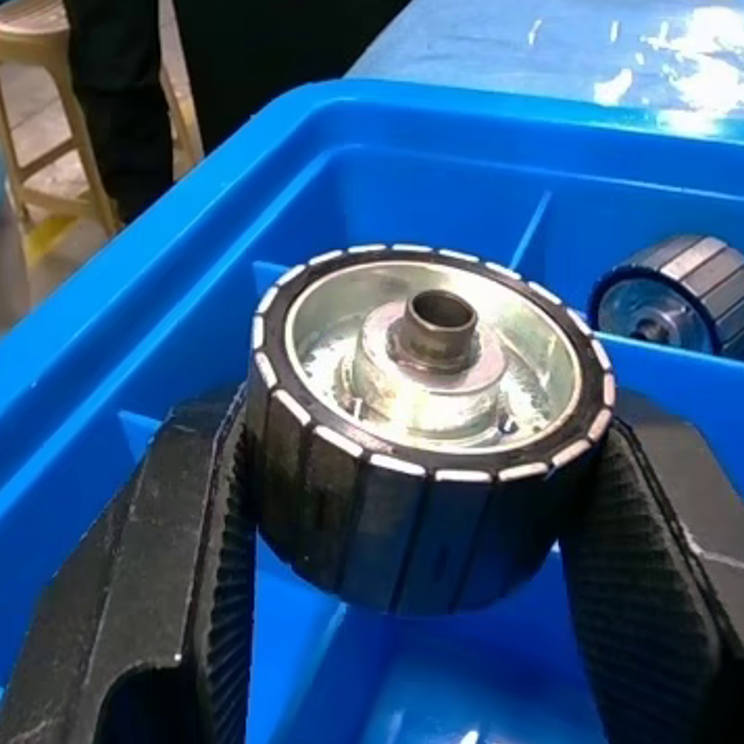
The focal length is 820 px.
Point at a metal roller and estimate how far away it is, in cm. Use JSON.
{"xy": [430, 397], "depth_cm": 7.7}
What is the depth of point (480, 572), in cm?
8.0
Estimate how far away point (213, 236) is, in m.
0.169
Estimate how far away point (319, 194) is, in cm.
19.9
